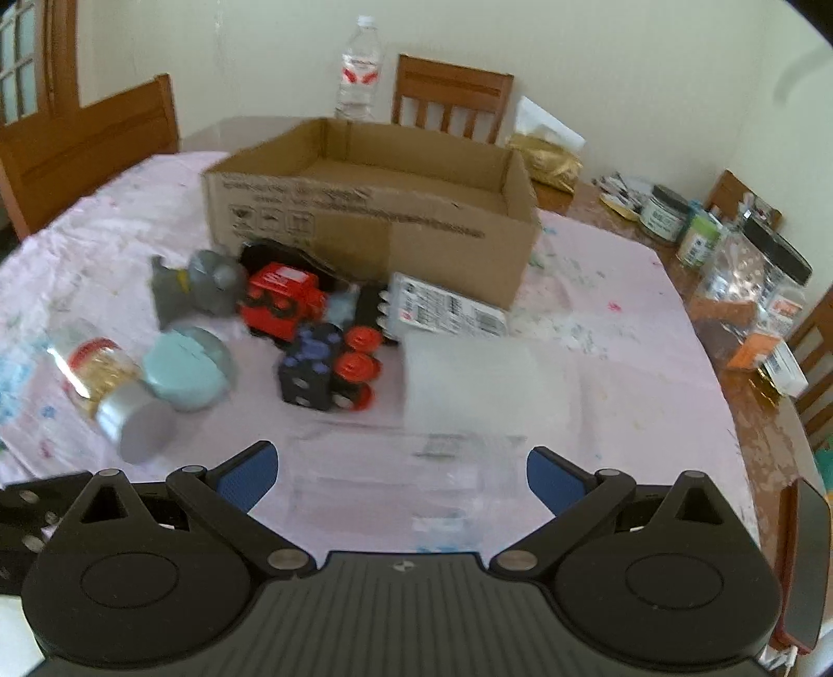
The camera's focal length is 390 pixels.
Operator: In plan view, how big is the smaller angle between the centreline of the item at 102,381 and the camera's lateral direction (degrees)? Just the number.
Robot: 23
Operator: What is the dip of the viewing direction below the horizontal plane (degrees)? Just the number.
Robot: 43
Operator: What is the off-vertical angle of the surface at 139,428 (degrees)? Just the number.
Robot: 2
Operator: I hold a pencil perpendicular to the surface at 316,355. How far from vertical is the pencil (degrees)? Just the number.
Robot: 3
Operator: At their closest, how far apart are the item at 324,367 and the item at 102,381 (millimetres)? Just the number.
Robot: 58
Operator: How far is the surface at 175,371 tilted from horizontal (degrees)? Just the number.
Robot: 8
